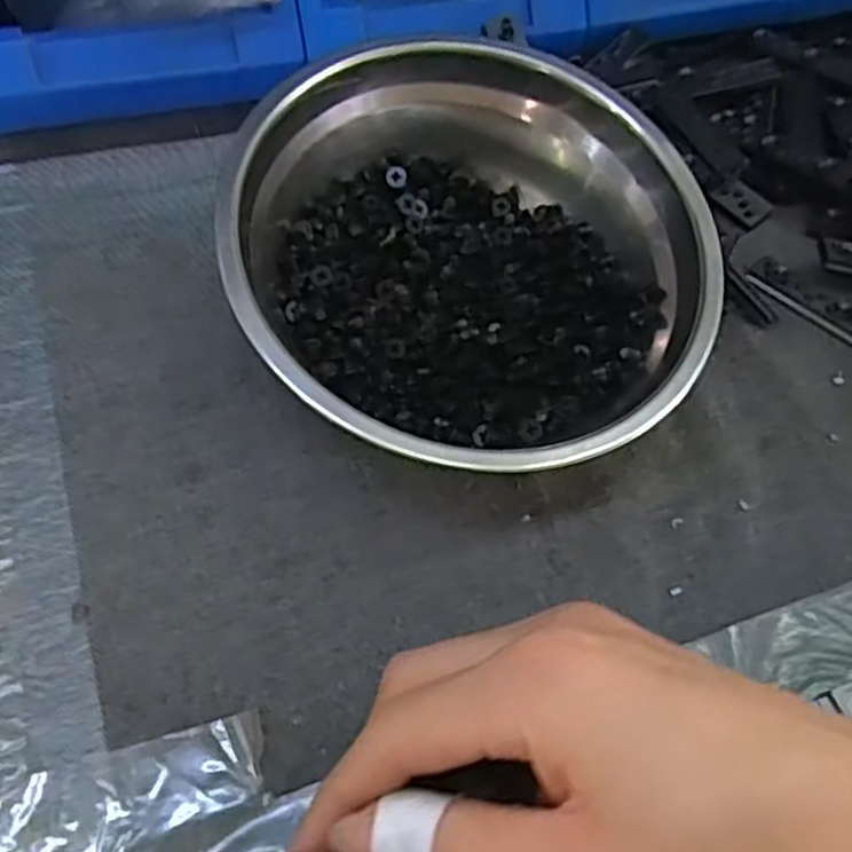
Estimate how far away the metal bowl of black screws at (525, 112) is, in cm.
33.8
